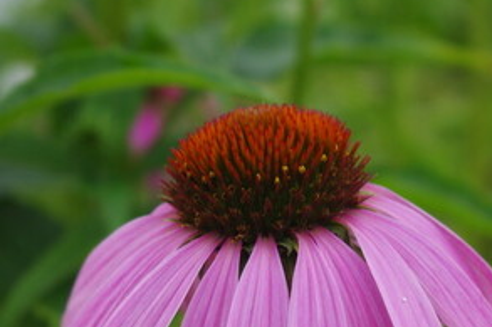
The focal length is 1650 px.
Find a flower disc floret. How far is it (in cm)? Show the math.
Location: (266, 173)
Edges: (165, 186), (366, 161)
Size in the image = √((366 − 165)² + (186 − 161)²) = 203 px
Physical size ≈ 3.3 cm
Depth = focal length × physical size / size in the image = 1650 × 3.3 / 203 = 26.8 cm
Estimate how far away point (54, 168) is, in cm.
35.8
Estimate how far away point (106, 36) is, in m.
0.377
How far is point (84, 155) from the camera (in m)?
0.367
